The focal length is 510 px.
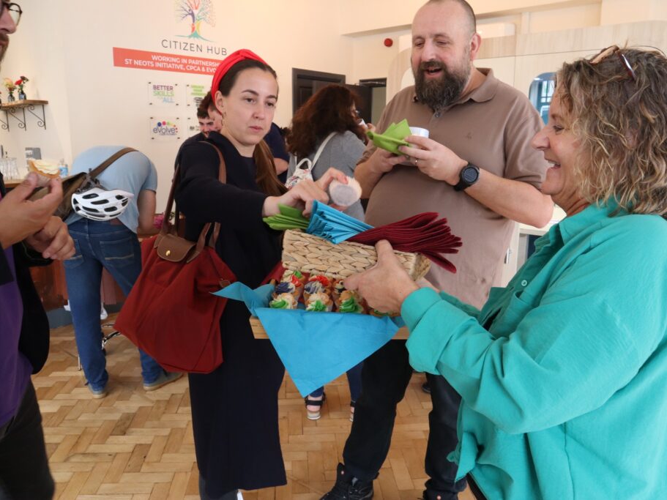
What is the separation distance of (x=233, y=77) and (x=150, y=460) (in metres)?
1.93

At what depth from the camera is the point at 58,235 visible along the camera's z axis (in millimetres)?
1328

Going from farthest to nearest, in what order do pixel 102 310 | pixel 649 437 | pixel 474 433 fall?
1. pixel 102 310
2. pixel 474 433
3. pixel 649 437

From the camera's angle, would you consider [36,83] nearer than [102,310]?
No

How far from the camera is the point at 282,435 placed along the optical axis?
8.97ft

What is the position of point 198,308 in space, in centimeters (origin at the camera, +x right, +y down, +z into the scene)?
(-40, 17, 153)

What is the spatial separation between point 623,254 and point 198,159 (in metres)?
1.12

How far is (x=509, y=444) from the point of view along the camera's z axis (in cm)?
95

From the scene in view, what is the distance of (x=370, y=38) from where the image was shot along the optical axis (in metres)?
7.69

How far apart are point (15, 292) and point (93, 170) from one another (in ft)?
5.83

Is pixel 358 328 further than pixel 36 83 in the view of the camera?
No

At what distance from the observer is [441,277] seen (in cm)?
178

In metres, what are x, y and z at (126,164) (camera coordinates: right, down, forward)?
(-1.20, -0.50, 2.97)

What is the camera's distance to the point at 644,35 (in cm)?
345

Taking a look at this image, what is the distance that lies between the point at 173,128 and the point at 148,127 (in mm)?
299

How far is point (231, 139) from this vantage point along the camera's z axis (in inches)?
63.4

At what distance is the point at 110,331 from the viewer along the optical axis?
418 cm

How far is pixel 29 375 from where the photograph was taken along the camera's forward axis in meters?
1.37

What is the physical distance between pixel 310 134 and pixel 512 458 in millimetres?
2114

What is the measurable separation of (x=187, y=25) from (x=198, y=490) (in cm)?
501

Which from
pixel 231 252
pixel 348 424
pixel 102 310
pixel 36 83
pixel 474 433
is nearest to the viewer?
pixel 474 433

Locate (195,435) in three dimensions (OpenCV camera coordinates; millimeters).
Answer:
(-463, 626, 1726)

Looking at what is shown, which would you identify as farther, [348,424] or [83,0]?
[83,0]
